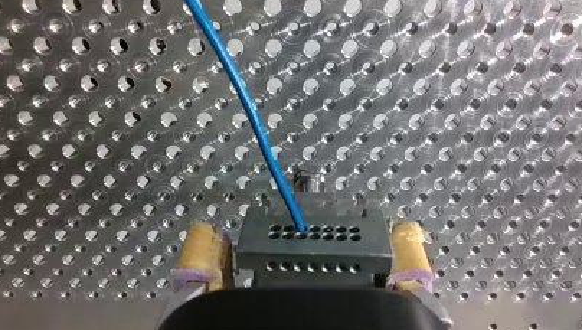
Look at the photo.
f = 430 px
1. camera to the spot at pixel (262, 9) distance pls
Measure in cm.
I'd say 22.2 centimeters.
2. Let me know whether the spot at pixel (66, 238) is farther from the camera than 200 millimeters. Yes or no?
Yes.
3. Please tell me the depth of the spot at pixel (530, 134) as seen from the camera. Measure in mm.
The depth is 253 millimeters.
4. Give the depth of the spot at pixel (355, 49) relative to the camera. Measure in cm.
The depth is 23.1 centimeters.
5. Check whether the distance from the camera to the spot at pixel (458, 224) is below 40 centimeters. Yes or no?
Yes.
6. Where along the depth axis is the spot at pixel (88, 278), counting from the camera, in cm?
Somewhere near 29.7 centimeters.
